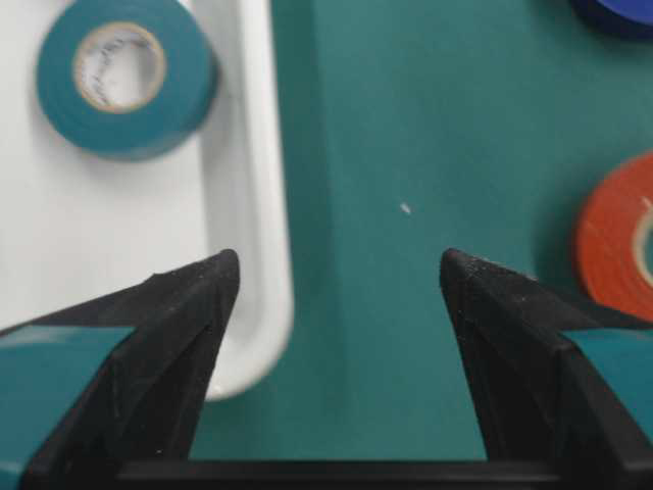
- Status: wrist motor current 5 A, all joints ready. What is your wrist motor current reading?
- It's 5 A.
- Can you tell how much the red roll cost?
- No, I can't tell its price from this picture.
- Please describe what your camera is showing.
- I see a teal tape roll in a white tray, with a red roll and part of a blue one on a dark green surface, and my black gripper fingers in front.
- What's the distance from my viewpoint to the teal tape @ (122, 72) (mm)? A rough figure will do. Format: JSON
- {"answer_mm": 279}
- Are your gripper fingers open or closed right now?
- My gripper fingers are open.
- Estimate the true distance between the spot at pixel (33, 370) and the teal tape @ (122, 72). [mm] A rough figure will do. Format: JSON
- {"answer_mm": 224}
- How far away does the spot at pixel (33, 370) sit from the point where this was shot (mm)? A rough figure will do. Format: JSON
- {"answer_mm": 78}
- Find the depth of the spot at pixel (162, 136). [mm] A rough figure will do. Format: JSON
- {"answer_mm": 257}
